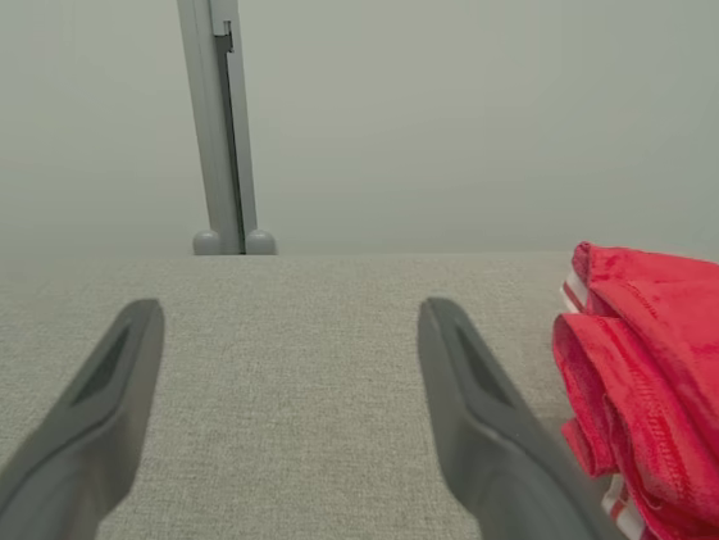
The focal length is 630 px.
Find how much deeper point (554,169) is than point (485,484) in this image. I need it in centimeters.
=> Just about 71.0 cm.
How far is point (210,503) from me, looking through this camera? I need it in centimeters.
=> The camera is 27.5 cm from point (210,503).
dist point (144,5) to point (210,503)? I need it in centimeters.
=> Just about 61.9 cm.
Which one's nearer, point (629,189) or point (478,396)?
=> Point (478,396), by the look of it.
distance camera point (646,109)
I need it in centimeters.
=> That's 75.7 cm.
